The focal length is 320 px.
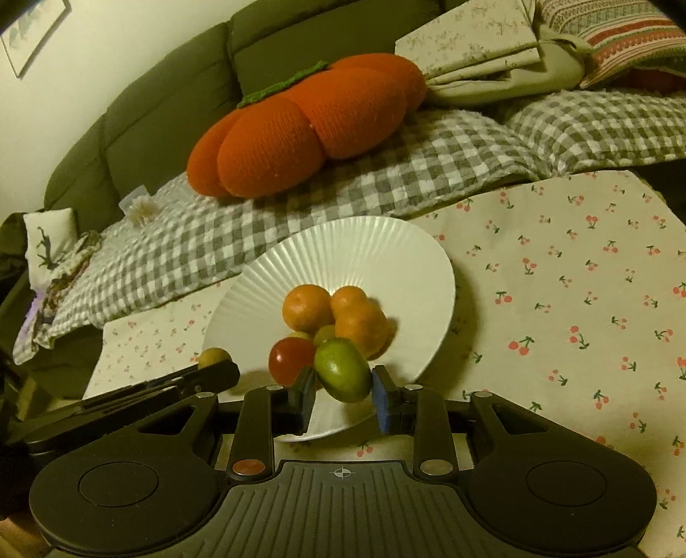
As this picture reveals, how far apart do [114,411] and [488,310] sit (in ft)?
0.786

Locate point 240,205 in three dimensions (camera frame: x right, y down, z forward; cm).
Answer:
(-13.6, -12.0, 39.5)

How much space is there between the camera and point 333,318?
255 mm

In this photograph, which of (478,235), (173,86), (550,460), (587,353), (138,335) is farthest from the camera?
(173,86)

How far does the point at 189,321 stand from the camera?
0.374 m

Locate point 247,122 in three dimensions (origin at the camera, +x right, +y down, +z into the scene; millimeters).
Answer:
(-115, -207, 328)

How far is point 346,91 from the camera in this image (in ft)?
0.966

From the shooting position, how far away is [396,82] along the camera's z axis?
0.304 m

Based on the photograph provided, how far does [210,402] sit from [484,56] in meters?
0.527

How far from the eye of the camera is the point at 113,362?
0.393 meters

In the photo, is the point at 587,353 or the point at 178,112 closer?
the point at 587,353

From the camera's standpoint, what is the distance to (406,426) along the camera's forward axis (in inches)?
3.74

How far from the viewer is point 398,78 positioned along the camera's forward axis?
31.4cm

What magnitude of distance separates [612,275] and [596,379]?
0.306 feet

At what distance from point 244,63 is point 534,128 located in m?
0.760

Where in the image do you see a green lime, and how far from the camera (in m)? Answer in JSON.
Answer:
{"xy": [343, 374], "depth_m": 0.133}

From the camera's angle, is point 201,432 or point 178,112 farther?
point 178,112

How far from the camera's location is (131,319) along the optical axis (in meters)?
0.433
